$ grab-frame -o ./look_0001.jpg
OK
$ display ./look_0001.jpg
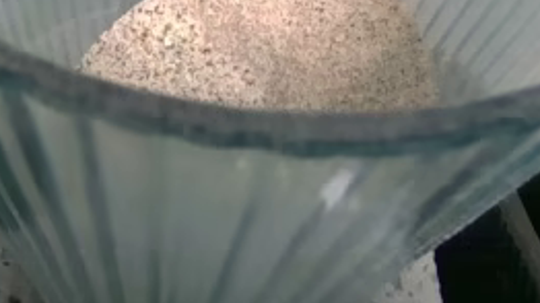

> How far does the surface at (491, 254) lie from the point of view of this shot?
approx. 9.5 cm
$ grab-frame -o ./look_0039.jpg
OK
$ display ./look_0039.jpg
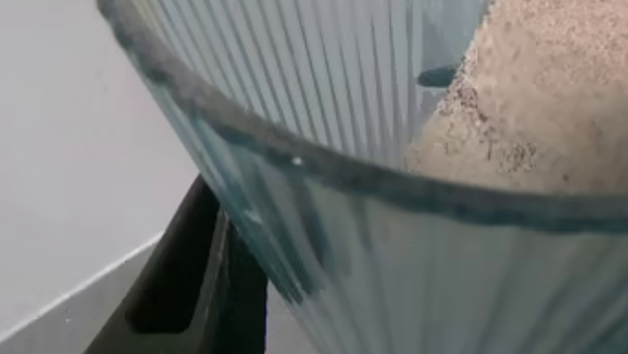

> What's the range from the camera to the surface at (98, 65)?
approx. 41.9 cm
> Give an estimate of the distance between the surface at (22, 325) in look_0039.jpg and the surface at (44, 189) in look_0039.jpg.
approx. 20.5 cm
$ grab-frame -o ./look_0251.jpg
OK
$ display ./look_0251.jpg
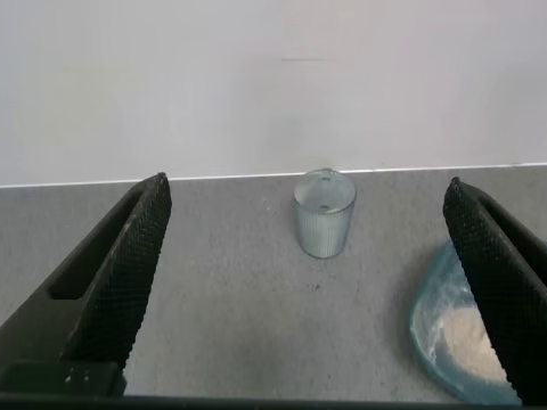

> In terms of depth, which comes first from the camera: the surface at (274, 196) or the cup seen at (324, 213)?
the cup seen at (324, 213)
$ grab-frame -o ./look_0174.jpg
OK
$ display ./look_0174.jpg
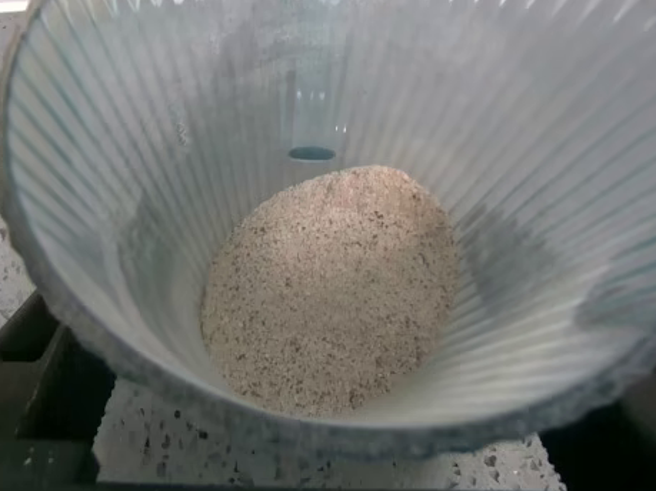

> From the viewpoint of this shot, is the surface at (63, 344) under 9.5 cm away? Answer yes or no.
yes
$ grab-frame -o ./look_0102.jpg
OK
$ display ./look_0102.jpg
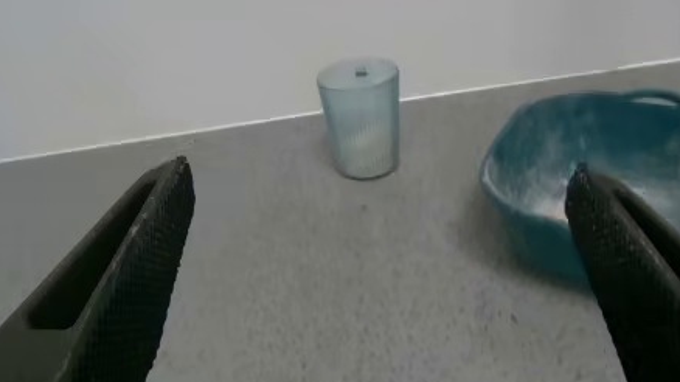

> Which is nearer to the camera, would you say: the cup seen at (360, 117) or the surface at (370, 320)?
the surface at (370, 320)
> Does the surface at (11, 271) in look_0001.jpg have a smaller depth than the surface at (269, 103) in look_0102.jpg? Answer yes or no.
yes
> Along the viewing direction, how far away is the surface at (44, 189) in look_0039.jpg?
approx. 49.8 cm
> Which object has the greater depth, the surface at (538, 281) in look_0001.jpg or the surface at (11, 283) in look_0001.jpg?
the surface at (11, 283) in look_0001.jpg
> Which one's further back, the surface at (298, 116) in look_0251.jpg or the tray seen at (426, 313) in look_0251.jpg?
the surface at (298, 116) in look_0251.jpg
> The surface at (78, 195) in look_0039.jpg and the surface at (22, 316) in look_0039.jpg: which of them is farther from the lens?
the surface at (22, 316) in look_0039.jpg
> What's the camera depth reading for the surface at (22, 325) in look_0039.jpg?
approx. 63.1 cm
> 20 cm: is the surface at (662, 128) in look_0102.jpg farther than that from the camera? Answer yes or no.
yes
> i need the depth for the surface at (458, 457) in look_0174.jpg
approx. 14.0 cm
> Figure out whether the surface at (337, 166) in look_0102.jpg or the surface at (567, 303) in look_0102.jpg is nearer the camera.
the surface at (567, 303) in look_0102.jpg
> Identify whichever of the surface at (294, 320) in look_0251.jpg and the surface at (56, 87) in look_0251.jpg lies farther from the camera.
the surface at (56, 87) in look_0251.jpg
